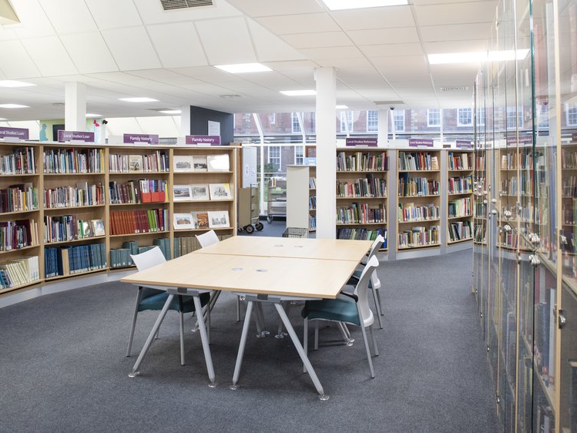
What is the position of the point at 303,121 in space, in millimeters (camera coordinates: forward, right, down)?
(14940, 432, -2794)

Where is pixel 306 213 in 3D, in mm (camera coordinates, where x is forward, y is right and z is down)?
(7672, 269, -41)

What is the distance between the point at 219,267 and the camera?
4143mm

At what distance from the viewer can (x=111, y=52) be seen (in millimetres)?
7209

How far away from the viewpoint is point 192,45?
680cm

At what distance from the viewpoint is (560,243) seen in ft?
4.88

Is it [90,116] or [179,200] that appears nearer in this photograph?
[179,200]

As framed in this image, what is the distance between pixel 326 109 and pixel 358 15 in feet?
7.80

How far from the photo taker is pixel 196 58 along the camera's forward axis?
7047mm

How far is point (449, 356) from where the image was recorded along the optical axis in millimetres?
4114

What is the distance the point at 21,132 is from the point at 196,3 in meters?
2.51

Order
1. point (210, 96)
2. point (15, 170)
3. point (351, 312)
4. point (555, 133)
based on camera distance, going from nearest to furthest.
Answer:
1. point (555, 133)
2. point (351, 312)
3. point (15, 170)
4. point (210, 96)

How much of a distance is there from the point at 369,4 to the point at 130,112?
1044cm

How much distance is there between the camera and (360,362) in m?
3.99

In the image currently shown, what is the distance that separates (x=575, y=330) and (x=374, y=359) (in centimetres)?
286

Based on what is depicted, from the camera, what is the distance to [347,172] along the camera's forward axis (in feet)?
27.2

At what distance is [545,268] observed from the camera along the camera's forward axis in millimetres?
1688

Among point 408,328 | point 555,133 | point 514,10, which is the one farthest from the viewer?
point 408,328

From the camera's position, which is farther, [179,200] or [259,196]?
[259,196]

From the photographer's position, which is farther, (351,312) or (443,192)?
(443,192)

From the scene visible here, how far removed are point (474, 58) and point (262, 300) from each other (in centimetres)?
480

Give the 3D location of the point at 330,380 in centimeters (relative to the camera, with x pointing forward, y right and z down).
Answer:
(365, 30, 118)

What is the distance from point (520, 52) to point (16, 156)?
5.48 meters
